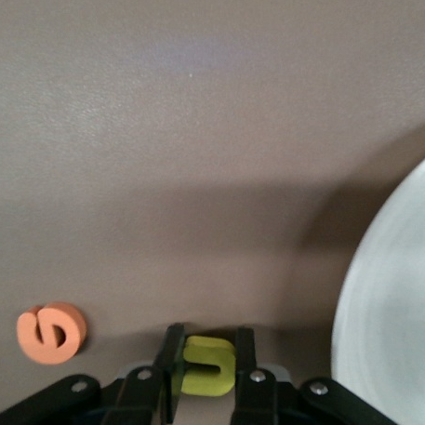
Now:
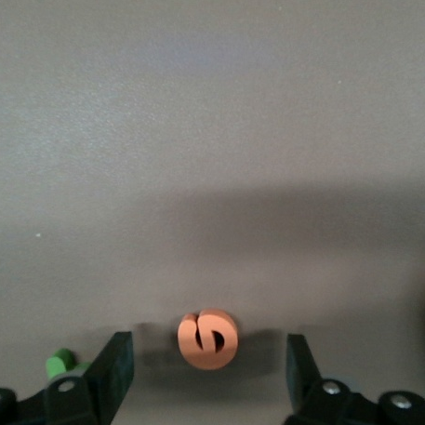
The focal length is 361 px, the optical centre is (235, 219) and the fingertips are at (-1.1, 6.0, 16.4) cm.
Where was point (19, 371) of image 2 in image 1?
out of view
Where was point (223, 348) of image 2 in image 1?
[65, 343]
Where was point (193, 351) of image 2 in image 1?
[34, 344]
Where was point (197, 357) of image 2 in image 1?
[38, 351]
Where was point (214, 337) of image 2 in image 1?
[54, 332]
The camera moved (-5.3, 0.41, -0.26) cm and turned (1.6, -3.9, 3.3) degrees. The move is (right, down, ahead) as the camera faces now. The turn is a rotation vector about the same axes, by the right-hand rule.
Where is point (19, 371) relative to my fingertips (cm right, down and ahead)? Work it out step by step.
In image 1: out of view, so can't triangulate
Depth by eye ≈ 16.6 cm
Right of the camera ≈ -10.1 cm
Down from the camera ≈ 7.1 cm
Offset = (right, down, depth) − fingertips = (-10.1, 7.1, 16.6) − (-1.1, 6.0, 16.4) = (-9.0, 1.1, 0.2) cm
Between the fingers? no
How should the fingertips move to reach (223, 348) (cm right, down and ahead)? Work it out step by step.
In image 1: (65, 343)
Lens distortion: small
Corrected for the turn = (65, 343) rotated by (-1.6, 3.9, -3.3) degrees = (100, 359)
Shift in x = 100 − 223 = -123 px
Pixels from centre = 100 − 235 = -135 px
Depth = (focal length × move right − pixels from centre × move ahead) / shift = (361 × (-5.3) − (-135) × (-0.26)) / (-123) = (-1913.3 − 35.1) / (-123) = -1948.4 / (-123) = 15.8 cm
Right of the camera = (x − centre x) × depth / focal length = (223 − 235) × 15.8 / 361 = -0.5 cm
Down from the camera = (y − centre y) × depth / focal length = (348 − 219) × 15.8 / 361 = 5.6 cm
Offset = (right, down, depth) − fingertips = (-0.5, 5.6, 15.8) − (-1.1, 6.0, 16.4) = (0.6, -0.4, -0.6) cm
Between the fingers? yes
